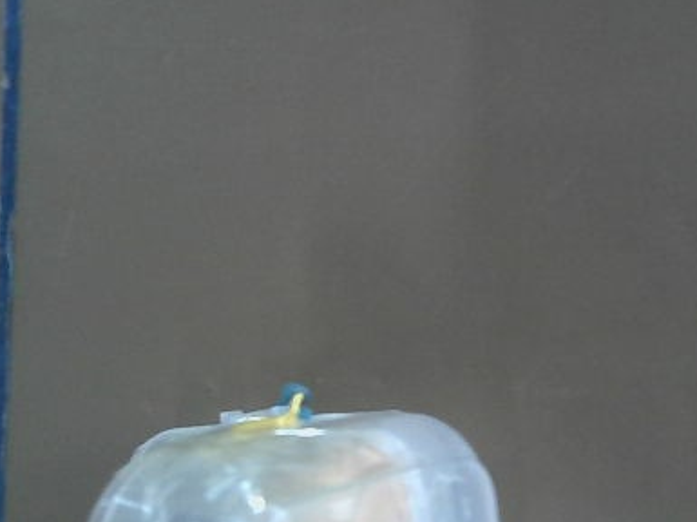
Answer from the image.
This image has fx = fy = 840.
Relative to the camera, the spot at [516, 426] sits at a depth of 25.0 centimetres.
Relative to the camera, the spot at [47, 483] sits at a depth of 34.1 centimetres.
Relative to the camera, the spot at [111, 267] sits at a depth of 33.2 centimetres.
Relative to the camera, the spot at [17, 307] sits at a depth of 35.6 centimetres.
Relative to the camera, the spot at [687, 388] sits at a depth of 22.7 centimetres.
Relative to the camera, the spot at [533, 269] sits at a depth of 25.1 centimetres.
